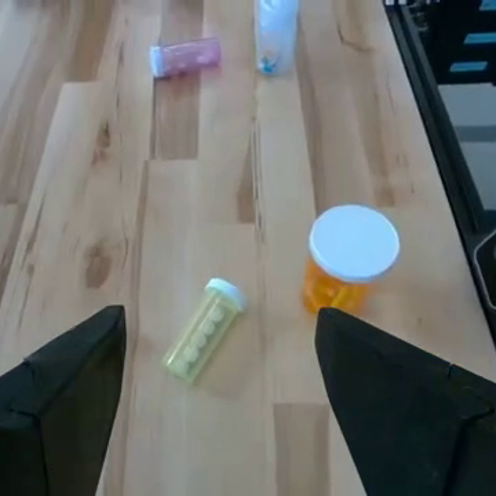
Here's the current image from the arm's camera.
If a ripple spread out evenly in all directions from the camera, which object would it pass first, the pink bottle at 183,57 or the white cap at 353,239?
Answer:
The white cap
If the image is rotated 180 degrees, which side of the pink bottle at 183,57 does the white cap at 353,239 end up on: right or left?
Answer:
Left
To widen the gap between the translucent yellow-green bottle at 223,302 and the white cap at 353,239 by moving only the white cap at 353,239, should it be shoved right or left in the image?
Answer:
Right
